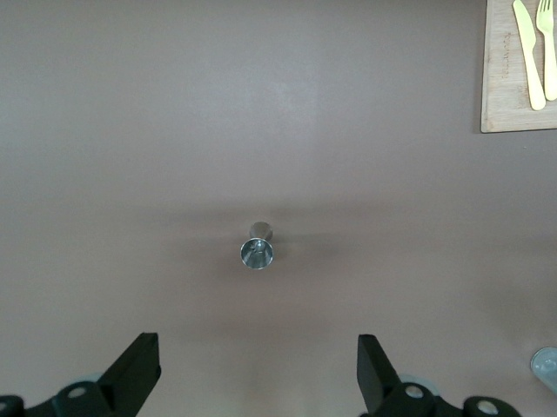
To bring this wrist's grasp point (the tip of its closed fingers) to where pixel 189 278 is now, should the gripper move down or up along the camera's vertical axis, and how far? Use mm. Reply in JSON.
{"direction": "down", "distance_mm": 59}

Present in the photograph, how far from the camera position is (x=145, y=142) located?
0.563 meters

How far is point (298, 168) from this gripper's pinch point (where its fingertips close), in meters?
0.437

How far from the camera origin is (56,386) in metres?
0.658

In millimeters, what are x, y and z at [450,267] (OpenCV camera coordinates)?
(313, 102, 621)

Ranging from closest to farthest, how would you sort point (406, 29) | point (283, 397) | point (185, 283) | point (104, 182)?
point (406, 29) < point (104, 182) < point (185, 283) < point (283, 397)

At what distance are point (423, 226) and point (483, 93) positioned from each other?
0.240 meters

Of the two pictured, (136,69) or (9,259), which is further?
(9,259)

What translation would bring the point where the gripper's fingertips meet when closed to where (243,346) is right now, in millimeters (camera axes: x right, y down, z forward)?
(-63, 197, 485)

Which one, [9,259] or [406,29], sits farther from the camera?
[9,259]

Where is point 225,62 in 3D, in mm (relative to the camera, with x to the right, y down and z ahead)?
(-89, -241, 538)

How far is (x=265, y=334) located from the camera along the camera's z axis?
0.644 metres

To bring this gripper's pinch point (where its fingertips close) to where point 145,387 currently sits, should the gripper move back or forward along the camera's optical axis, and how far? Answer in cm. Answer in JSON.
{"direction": "back", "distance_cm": 2.8}

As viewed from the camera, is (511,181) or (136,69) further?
(511,181)

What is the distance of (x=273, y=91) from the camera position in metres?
0.550

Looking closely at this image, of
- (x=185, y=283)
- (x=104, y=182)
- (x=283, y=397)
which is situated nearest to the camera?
(x=104, y=182)

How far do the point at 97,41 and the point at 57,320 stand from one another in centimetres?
50.3

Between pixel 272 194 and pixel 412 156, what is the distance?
0.816 feet

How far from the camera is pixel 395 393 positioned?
11.0 cm

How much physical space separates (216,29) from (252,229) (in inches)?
12.99

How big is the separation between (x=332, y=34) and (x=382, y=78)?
0.349ft

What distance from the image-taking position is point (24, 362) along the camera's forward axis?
646 millimetres

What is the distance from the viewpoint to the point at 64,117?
552 millimetres

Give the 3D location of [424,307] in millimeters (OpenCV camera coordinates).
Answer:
(272, 183, 639)

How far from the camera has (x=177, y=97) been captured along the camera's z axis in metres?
0.549

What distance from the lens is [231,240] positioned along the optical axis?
23.74 inches

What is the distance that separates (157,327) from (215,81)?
45.9cm
